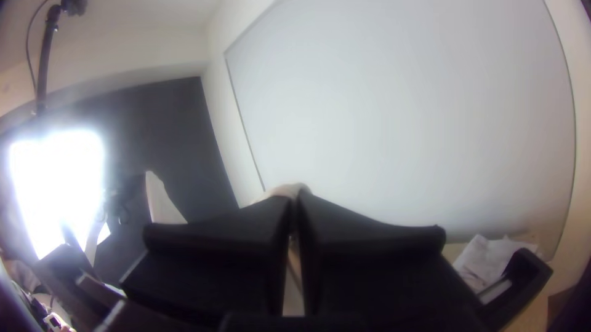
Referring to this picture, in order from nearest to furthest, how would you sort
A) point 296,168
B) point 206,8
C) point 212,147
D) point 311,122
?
point 311,122, point 296,168, point 206,8, point 212,147

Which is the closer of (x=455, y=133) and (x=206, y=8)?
(x=455, y=133)

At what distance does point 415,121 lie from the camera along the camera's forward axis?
27.70 inches

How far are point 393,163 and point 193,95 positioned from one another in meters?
1.835

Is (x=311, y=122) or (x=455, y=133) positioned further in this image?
(x=311, y=122)

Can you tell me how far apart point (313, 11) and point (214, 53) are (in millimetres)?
1098

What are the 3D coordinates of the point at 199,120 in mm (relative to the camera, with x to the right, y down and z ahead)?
(-931, -200, 1880)

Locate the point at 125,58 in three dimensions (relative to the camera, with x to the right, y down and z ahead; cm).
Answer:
(-132.5, -64.2, 115.2)

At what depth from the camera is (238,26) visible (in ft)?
4.346

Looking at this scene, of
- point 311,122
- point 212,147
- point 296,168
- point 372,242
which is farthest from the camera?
point 212,147

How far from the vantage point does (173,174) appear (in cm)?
162.5

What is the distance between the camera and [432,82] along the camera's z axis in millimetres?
623

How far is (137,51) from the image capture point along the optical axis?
1.220m

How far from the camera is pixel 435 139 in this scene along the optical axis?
0.661 meters

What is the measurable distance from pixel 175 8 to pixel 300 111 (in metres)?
1.389

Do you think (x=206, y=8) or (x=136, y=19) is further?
(x=206, y=8)

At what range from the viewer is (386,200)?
0.852 meters

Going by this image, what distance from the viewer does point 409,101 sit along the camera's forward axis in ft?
2.315

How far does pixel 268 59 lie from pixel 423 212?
114.2 centimetres

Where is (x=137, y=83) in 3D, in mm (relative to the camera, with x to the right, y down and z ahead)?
(-1401, -505, 1433)

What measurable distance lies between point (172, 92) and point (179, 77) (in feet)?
0.547

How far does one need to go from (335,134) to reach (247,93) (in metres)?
0.731

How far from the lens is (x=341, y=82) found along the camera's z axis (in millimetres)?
890
